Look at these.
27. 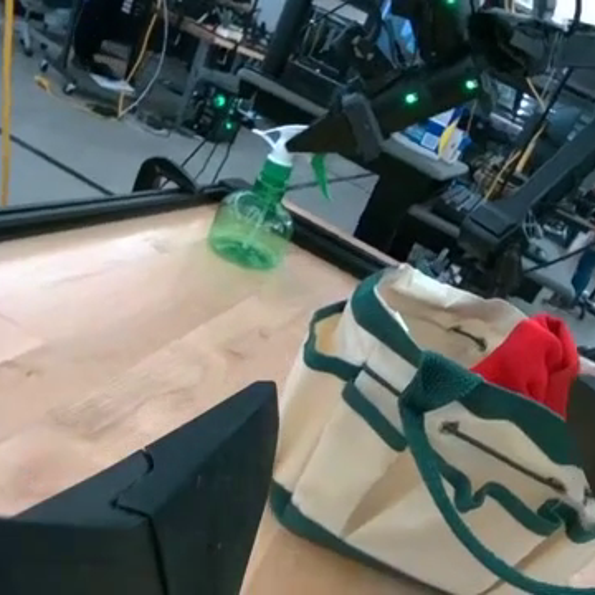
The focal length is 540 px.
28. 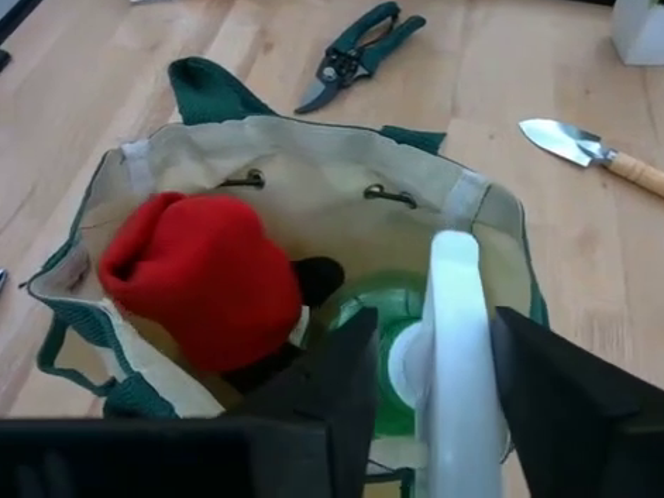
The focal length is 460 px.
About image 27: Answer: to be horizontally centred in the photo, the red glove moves left.
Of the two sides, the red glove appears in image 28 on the left.
